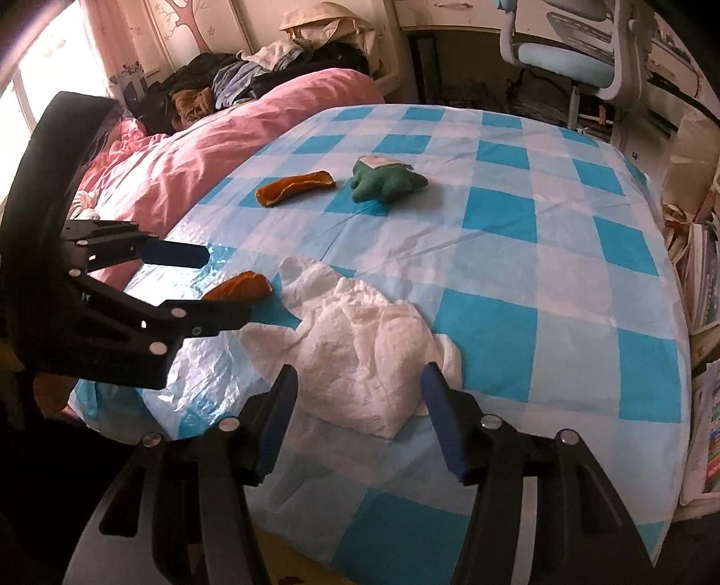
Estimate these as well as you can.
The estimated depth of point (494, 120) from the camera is 27.8 cm.
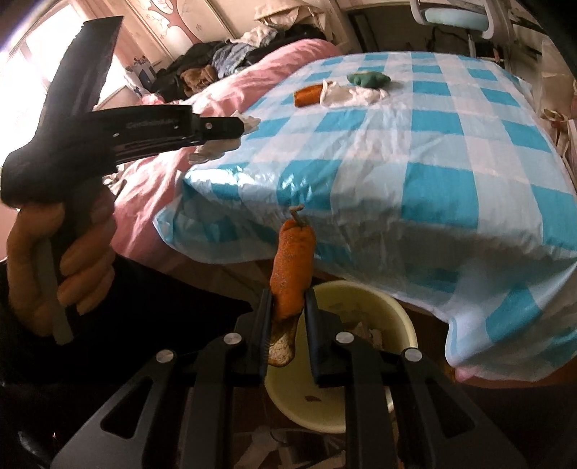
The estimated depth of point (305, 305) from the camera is 11.0 cm.
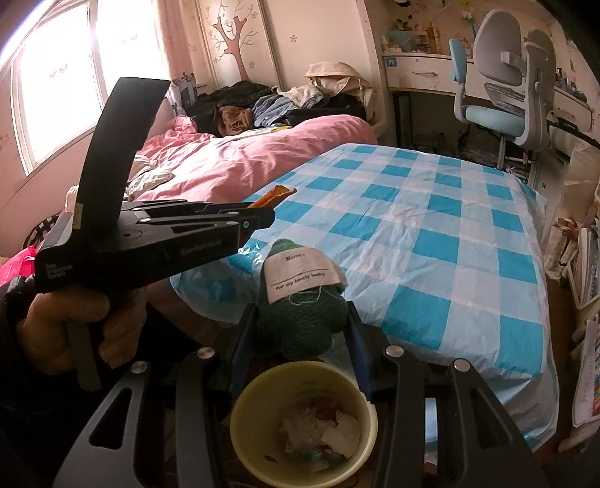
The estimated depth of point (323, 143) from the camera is 59.2 cm.
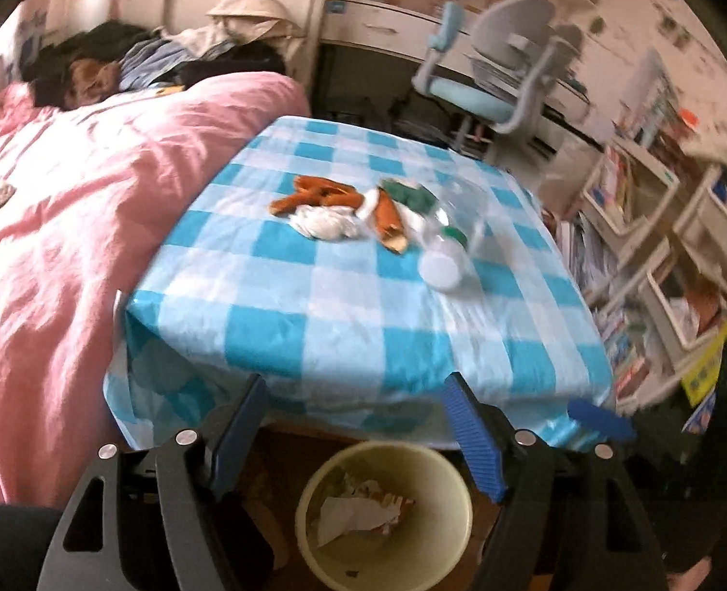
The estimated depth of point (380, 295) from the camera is 24.3 cm.
